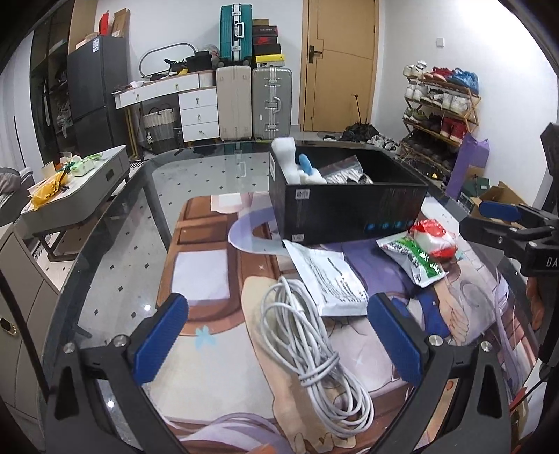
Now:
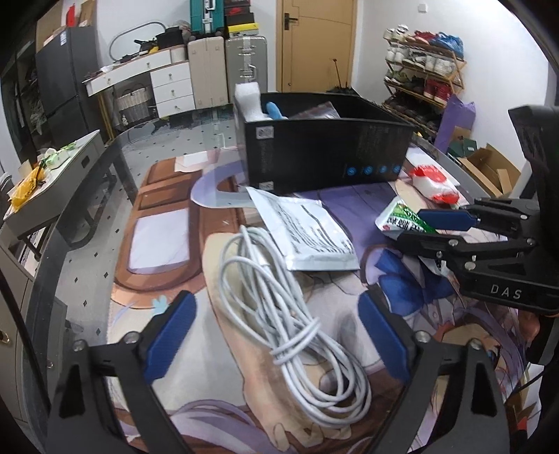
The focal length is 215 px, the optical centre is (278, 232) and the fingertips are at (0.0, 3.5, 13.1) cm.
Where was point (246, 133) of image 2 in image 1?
[286, 193]
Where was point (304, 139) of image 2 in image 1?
[334, 201]
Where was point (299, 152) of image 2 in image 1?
[329, 211]
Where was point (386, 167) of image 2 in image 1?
[401, 222]
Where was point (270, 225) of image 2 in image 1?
[304, 277]
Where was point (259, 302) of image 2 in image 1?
[292, 338]
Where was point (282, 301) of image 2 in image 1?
[313, 339]
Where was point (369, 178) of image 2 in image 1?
[385, 231]
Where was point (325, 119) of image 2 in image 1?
[352, 179]
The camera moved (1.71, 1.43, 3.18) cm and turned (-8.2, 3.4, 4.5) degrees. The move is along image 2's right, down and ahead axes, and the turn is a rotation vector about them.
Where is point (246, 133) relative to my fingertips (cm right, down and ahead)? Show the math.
Same point in image 1: (286, 193)
Lens distortion: too large to triangulate
Depth by eye ≈ 14.8 cm
Right of the camera ≈ -2.4 cm
Down from the camera ≈ -7.4 cm
From the fingertips = (right, down, depth) - fingertips = (-2.4, -7.4, 14.8) - (0.0, 3.5, 13.1) = (-2.4, -10.9, 1.7) cm
Between the fingers? no
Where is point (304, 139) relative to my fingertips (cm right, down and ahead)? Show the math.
Same point in image 1: (334, 201)
Lens distortion: too large to triangulate
Depth by eye ≈ 16.4 cm
Right of the camera ≈ 2.2 cm
Down from the camera ≈ -7.6 cm
From the fingertips = (right, down, depth) - fingertips = (2.2, -7.6, 16.4) - (0.0, 3.5, 13.1) = (2.2, -11.1, 3.3) cm
Between the fingers? no
